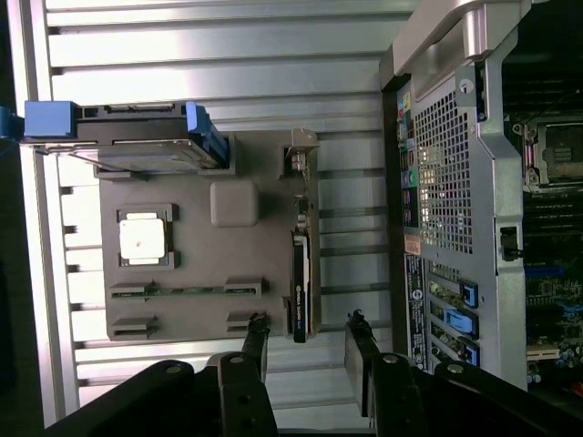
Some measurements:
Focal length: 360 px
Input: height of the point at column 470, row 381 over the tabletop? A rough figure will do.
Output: 28cm
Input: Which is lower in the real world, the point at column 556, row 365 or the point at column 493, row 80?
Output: The point at column 556, row 365
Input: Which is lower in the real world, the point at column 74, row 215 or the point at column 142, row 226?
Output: The point at column 74, row 215
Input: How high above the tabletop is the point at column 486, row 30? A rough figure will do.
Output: 16cm
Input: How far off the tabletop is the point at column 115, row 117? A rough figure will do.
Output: 16cm
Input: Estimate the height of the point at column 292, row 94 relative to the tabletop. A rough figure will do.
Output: 0cm
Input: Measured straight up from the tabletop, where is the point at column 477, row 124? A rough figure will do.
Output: 15cm
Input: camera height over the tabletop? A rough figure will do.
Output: 37cm
